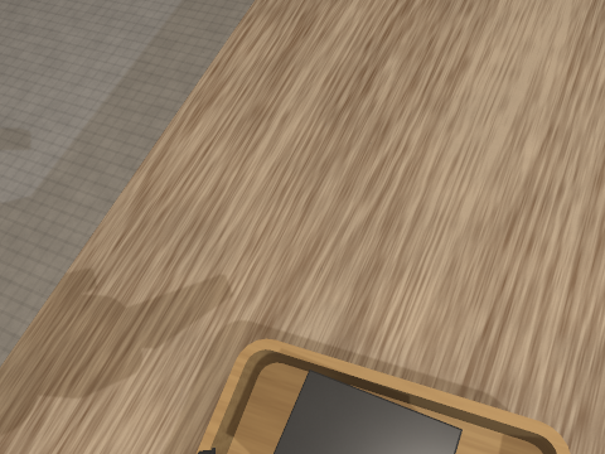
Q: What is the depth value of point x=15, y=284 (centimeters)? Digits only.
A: 135.3
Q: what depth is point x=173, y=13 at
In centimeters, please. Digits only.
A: 174.7
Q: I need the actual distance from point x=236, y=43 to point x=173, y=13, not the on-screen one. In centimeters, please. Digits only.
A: 144.7
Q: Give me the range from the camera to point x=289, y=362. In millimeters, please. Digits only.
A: 296
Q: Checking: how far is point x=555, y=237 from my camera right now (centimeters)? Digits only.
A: 31.2
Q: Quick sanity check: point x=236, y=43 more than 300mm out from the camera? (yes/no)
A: yes
